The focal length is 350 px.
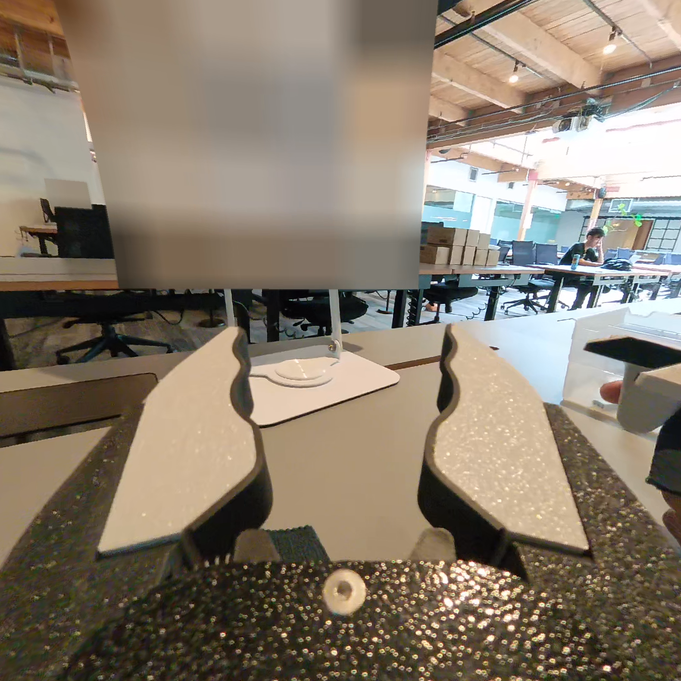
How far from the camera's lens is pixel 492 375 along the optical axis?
0.095m

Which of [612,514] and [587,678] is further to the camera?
[612,514]

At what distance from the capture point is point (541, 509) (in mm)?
61

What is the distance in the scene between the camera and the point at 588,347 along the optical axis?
8.16 inches

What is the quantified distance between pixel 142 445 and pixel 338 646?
0.057 meters

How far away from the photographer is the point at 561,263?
486.7 centimetres

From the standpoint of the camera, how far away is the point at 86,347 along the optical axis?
7.357 ft

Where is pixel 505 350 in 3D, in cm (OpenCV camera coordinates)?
(29.7, 2.1, 61.3)

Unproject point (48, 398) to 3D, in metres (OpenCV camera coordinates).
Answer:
(-0.289, 0.060, 0.350)

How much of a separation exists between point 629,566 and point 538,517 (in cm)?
1.4

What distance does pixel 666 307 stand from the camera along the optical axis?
50.77 inches

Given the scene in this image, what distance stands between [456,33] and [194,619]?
516.9cm

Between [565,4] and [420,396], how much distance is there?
5.652 meters

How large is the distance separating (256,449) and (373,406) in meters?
0.311

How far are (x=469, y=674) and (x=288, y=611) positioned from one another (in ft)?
0.077

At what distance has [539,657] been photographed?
40mm

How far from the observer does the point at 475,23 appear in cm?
365.5

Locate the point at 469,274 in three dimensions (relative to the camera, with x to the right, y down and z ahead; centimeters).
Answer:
(95.7, -46.7, 256.4)

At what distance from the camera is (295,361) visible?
0.460 meters
